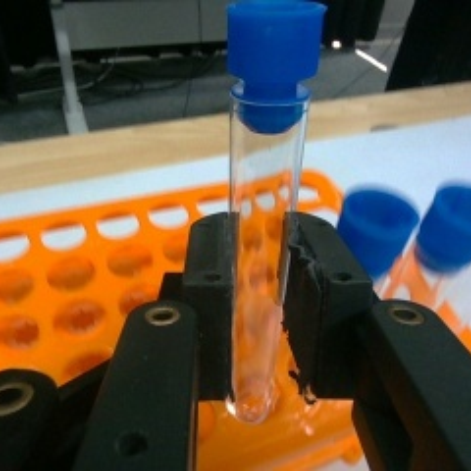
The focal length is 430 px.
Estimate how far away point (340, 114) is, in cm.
42.8
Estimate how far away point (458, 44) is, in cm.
126.1
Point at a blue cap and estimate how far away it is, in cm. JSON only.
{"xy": [377, 218], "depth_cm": 9.2}
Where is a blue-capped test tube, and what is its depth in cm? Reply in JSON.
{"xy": [273, 34], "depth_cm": 6.0}
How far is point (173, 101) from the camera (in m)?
1.745
